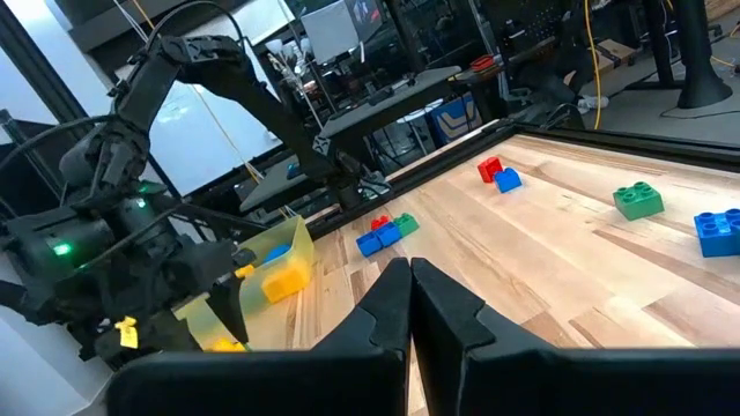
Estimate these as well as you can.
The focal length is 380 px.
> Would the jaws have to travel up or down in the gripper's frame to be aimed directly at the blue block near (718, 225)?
down
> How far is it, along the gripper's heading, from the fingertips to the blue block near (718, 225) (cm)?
17.0 cm
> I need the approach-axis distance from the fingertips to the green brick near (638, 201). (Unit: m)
0.247 m
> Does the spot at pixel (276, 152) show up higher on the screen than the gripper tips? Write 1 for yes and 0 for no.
1
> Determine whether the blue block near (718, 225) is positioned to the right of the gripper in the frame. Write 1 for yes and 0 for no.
1
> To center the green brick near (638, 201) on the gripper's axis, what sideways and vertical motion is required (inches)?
9.6 in right, 2.5 in down
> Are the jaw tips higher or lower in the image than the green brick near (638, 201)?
lower
